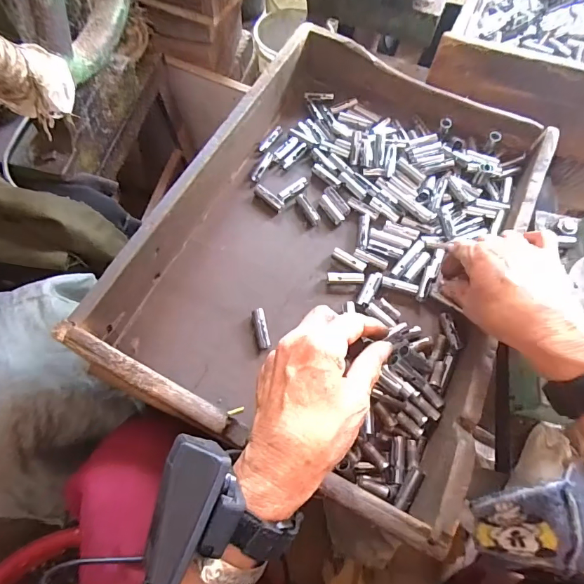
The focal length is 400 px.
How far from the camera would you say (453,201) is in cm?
44.3

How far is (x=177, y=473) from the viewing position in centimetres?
21.0

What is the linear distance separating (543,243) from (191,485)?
33.1 cm

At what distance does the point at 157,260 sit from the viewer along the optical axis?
377mm

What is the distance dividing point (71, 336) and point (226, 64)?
2.454 feet

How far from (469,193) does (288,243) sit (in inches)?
8.29

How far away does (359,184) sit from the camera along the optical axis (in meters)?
0.451

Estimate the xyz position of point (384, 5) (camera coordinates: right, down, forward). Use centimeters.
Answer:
(14.9, -46.1, 64.2)

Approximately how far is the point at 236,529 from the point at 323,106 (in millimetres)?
460

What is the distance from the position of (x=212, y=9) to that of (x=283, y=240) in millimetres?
438

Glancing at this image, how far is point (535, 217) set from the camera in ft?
1.398

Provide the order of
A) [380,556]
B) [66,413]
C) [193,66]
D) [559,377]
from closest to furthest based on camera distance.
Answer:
[559,377]
[66,413]
[380,556]
[193,66]

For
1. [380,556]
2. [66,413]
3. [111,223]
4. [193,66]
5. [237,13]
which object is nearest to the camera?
[66,413]

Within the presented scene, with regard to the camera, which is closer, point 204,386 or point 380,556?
point 204,386

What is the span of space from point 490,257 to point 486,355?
84mm

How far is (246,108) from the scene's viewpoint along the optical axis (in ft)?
1.348

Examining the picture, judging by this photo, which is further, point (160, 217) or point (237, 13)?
point (237, 13)

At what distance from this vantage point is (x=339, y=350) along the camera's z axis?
266 mm

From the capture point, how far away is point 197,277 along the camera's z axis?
40.3 cm

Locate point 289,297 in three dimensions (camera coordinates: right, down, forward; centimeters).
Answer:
(-0.3, 0.6, 40.6)

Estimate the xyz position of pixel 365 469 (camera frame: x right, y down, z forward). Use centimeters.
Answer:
(6.2, 15.0, 33.7)

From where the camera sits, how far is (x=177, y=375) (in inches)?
14.38

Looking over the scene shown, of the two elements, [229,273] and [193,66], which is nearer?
[229,273]
